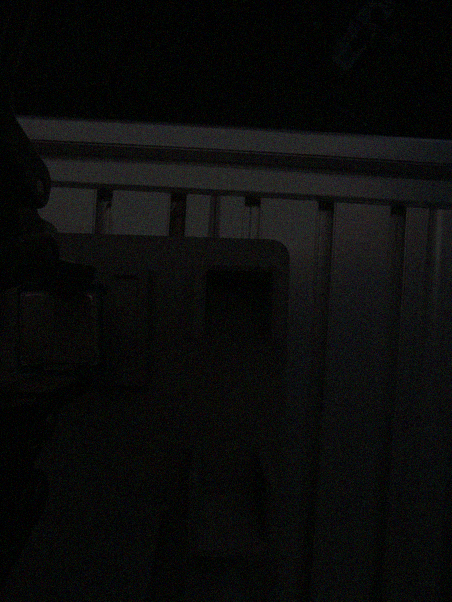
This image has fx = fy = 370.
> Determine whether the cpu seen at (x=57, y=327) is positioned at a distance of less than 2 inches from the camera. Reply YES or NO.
NO.
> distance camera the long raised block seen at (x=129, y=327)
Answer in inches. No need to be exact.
The camera is 7 inches from the long raised block seen at (x=129, y=327).
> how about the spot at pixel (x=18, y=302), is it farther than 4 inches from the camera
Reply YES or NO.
YES.
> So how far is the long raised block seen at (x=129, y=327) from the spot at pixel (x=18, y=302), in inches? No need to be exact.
~2 inches
